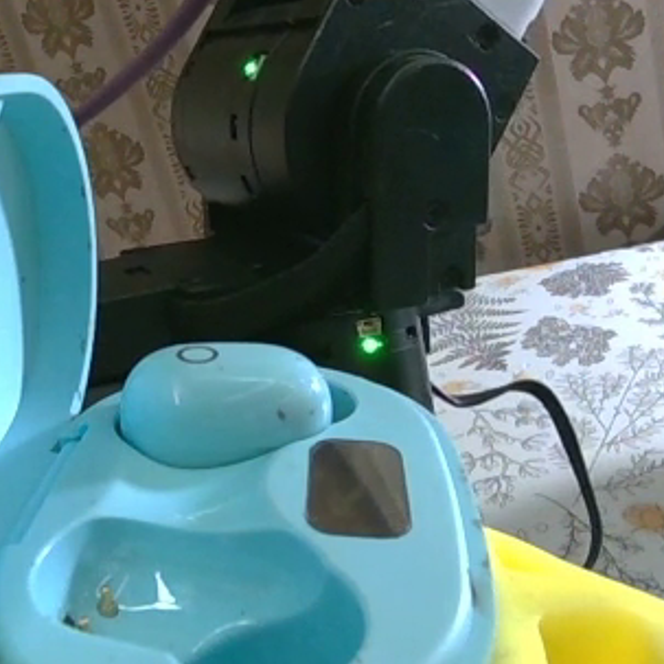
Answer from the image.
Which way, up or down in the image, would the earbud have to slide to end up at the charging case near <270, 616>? down
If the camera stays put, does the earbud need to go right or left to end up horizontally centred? right
